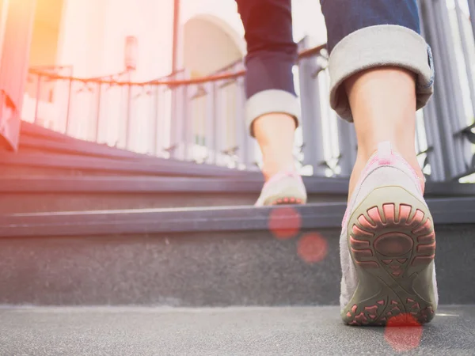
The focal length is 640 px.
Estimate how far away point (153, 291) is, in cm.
99.9
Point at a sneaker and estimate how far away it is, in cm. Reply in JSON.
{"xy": [387, 247], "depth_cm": 67.6}
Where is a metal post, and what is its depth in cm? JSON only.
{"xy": [311, 112], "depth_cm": 259.9}
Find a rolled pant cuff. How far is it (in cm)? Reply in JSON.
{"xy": [380, 55], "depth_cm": 76.3}
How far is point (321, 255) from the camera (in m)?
0.992
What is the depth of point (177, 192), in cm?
140.1
